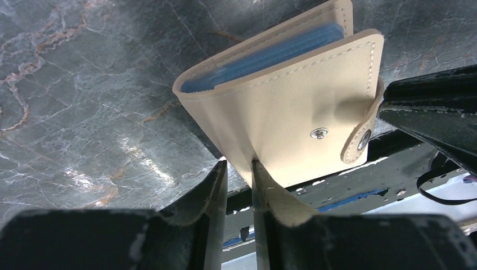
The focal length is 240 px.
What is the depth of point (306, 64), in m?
0.084
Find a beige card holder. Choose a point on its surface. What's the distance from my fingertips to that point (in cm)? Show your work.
Where the fingertips would meet: pixel (239, 166), depth: about 14.9 cm
Beige card holder: pixel (259, 115), depth: about 10.2 cm
Ahead = object depth - fingertip depth = 10.2 - 14.9 = -4.7 cm
Right of the fingertips: about 0.9 cm
Down from the fingertips: about -2.7 cm
Total distance = sqrt(ahead^2 + right^2 + down^2) = sqrt((-4.7)^2 + 0.9^2 + (-2.7)^2) = 5.5 cm
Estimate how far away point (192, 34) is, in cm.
9.2
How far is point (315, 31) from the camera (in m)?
0.092
